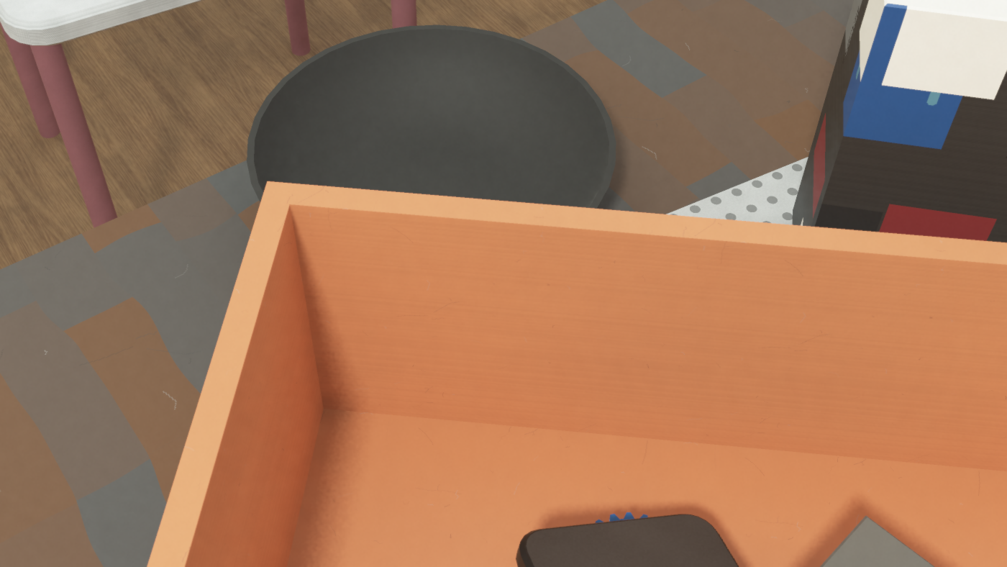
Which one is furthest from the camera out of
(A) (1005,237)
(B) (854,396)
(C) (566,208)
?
(A) (1005,237)

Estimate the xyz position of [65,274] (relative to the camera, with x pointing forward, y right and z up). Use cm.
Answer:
(53.1, -19.1, 0.4)

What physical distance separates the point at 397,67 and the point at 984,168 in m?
0.274

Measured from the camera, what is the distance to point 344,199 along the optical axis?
396mm

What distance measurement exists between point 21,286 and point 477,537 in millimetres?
232

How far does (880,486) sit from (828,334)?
0.274ft

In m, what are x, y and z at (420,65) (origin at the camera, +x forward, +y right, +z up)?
(0.588, -0.040, 0.105)

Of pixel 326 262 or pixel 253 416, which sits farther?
pixel 326 262

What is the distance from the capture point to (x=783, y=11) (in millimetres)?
661

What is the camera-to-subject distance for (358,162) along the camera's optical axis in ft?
1.877

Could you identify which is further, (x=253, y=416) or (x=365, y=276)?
(x=365, y=276)

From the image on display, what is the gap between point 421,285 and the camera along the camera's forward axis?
1.376 ft

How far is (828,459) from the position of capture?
47.3 centimetres

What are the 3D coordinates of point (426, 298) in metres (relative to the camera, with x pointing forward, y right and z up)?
(0.425, -0.027, -0.005)

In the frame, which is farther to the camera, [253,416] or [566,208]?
[566,208]

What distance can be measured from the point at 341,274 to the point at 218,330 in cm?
11.6

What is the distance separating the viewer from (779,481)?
46.7cm

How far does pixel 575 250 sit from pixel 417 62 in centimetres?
22.2

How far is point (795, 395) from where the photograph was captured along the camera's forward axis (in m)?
0.447

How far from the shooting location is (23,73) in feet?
5.287

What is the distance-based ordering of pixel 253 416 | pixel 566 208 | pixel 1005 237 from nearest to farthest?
pixel 253 416 < pixel 566 208 < pixel 1005 237

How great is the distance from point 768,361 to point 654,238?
0.076 meters

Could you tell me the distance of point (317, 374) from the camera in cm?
46.6
